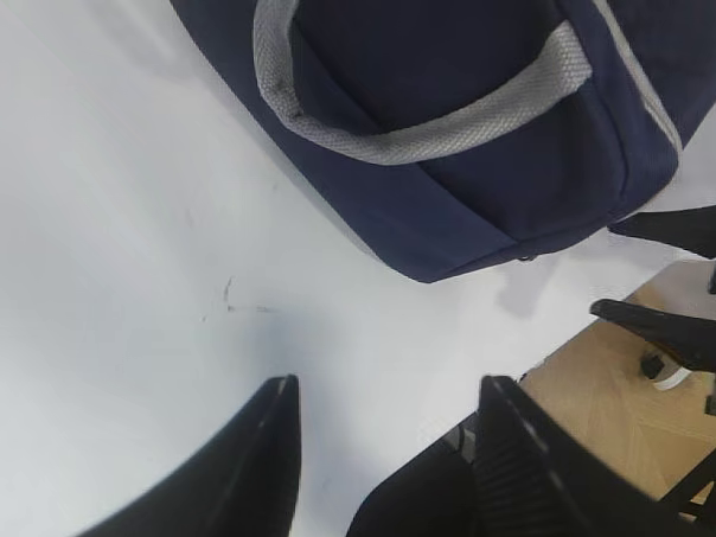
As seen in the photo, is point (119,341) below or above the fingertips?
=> above
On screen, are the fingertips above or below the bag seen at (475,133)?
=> below
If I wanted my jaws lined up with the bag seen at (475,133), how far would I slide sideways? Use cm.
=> 3.4 cm to the right
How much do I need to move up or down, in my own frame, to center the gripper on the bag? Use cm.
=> 4.0 cm up
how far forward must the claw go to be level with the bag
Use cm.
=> 12.4 cm
